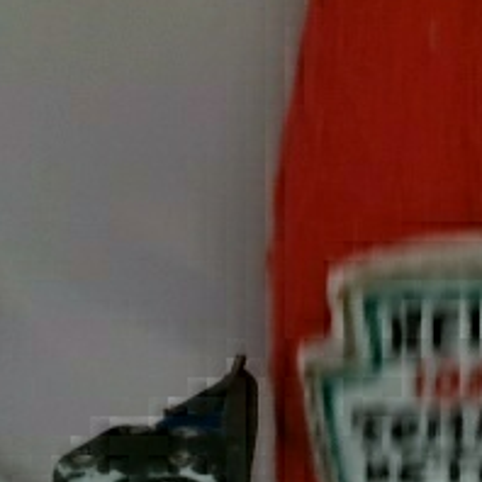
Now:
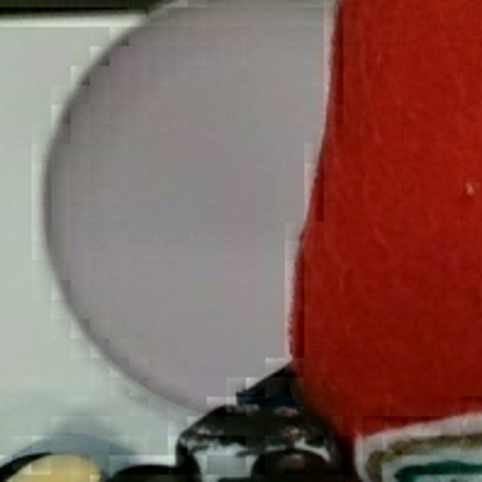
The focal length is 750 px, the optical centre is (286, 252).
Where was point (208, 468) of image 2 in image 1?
on the gripper
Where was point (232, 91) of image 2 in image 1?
out of view
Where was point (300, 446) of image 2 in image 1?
on the gripper
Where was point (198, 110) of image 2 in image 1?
out of view
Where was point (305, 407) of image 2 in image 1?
on the gripper
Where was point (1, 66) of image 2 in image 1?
out of view
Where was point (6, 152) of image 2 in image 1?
out of view
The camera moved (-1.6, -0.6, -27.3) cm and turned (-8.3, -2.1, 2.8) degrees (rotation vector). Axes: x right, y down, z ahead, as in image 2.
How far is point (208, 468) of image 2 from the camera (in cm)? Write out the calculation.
In image 1: it moves with the camera, so can't triangulate
Depth ≈ 10.8 cm
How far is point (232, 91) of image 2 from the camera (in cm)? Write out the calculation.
In image 1: out of view, so can't triangulate
Depth ≈ 42.3 cm
